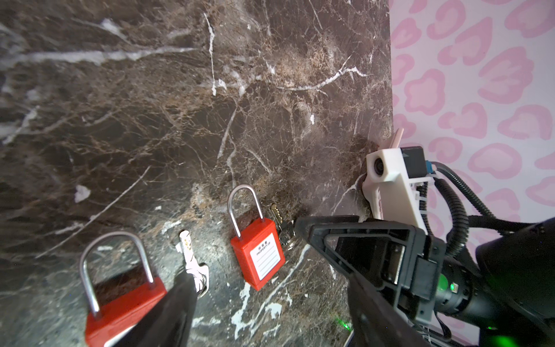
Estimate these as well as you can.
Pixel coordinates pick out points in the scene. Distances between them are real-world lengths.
How far is the spot at 201,131 away from the spot at 416,163?
Around 8.2 inches.

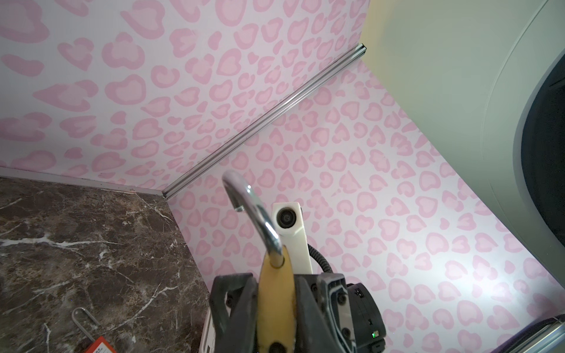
How far is the spot at 66,73 away from the spot at 186,191?
Around 21.3 inches.

